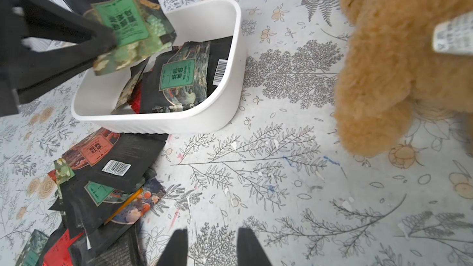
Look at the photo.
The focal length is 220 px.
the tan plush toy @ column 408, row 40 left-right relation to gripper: right
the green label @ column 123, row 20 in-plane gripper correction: left 85 mm and up 72 mm
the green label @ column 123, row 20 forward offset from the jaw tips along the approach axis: 158 mm
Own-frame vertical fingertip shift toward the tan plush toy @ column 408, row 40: up
